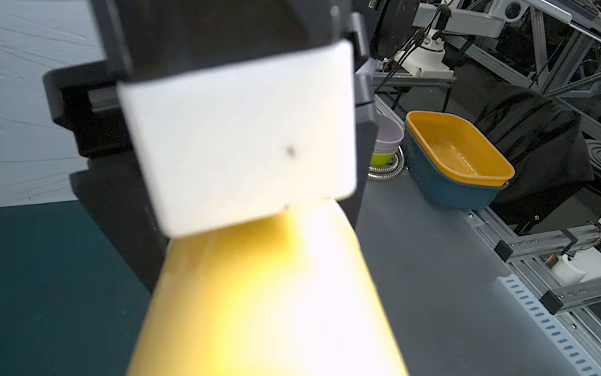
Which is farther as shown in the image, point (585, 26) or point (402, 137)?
point (402, 137)

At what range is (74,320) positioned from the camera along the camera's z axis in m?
0.454

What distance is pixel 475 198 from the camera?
78.8cm

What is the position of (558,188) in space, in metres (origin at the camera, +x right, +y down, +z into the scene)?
(0.702, 0.008, 1.120)

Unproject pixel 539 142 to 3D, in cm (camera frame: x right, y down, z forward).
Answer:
(66.0, -11.0, 114.8)

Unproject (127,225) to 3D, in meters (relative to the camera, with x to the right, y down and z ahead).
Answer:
(-0.061, 0.013, 0.130)

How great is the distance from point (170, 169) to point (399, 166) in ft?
2.723

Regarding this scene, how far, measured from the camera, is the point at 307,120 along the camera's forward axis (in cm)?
5.8

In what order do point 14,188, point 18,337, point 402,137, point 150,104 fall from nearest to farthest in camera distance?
point 150,104
point 18,337
point 14,188
point 402,137

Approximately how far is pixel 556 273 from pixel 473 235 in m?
0.148

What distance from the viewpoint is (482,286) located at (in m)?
0.656

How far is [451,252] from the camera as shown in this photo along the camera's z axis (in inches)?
27.72

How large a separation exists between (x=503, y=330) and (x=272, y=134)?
65.4 cm

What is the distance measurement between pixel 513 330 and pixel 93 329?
60.1cm

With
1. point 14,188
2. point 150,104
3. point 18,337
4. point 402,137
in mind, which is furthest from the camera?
point 402,137

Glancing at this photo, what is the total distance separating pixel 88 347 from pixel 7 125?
0.343m

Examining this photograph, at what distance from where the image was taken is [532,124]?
1.166 m

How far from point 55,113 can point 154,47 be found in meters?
0.094

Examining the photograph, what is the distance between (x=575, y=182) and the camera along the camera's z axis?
1.103 meters

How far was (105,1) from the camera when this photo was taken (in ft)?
0.162

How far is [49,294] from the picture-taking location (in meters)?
0.474

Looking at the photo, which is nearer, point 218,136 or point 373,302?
point 218,136
